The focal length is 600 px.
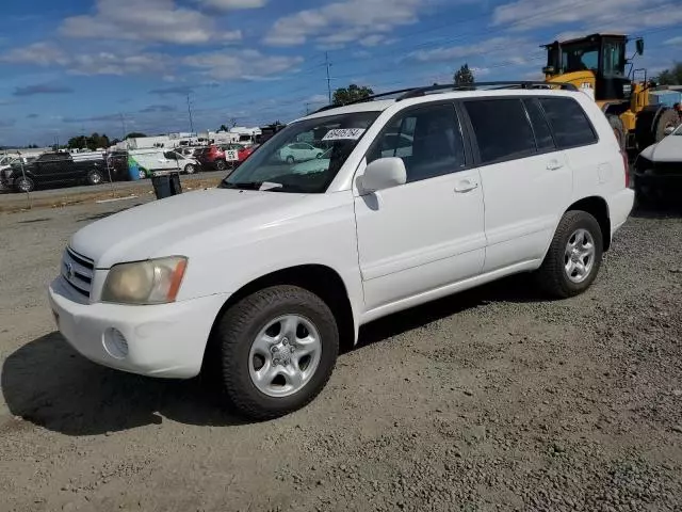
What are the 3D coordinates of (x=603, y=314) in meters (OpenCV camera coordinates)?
(2.11, 0.47, 4.82)

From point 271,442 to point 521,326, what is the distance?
233 cm

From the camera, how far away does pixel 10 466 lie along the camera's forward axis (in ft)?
10.6

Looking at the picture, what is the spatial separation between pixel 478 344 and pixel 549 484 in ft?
5.67

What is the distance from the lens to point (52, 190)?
91.1 feet

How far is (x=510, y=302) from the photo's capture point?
17.3ft

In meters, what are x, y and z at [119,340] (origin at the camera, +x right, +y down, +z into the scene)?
(-1.16, 0.44, 3.14)

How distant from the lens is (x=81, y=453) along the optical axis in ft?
10.8

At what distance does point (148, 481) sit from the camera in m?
3.01

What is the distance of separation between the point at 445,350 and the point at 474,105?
187cm

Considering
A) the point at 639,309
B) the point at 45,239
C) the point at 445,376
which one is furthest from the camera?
the point at 45,239

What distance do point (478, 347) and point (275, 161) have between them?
2.05 metres

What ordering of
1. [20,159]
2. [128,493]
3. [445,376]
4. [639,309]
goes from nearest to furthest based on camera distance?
[128,493], [445,376], [639,309], [20,159]

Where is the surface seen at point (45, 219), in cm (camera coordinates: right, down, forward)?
(-717, -89, 1452)

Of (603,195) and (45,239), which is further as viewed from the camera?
(45,239)

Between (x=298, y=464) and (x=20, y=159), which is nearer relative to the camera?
(x=298, y=464)

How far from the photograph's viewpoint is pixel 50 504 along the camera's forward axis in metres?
2.88

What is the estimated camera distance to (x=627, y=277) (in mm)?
5758

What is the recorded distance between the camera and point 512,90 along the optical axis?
16.3 ft

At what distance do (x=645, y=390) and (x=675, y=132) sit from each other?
7603 millimetres

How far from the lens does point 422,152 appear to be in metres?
4.20

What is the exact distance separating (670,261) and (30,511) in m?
6.08

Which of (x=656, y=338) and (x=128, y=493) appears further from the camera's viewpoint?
(x=656, y=338)
